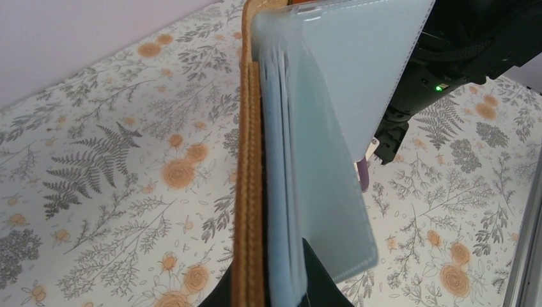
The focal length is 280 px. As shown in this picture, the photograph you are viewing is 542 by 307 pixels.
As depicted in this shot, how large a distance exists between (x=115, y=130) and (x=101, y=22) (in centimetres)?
18.8

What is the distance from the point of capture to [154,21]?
0.53m

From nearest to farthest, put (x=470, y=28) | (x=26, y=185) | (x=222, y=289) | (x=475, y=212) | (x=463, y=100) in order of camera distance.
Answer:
(x=222, y=289) → (x=470, y=28) → (x=26, y=185) → (x=475, y=212) → (x=463, y=100)

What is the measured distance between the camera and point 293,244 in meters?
0.07

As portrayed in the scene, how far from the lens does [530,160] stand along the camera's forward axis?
492 millimetres

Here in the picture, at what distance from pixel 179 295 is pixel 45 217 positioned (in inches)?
7.61

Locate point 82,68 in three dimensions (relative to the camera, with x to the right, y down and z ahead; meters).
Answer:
(-0.324, -0.144, 0.469)

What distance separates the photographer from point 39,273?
30.7 cm

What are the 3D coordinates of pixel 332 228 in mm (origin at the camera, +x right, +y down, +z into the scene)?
(25, 31, 113)

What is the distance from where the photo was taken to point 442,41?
0.18 m

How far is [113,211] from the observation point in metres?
0.35

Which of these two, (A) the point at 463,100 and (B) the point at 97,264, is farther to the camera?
(A) the point at 463,100

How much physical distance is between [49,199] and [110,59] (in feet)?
0.86

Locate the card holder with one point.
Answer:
(319, 178)

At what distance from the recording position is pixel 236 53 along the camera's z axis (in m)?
0.53

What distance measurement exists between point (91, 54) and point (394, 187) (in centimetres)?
54.5

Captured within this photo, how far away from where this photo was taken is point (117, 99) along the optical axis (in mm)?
442

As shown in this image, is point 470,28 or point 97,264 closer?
point 470,28
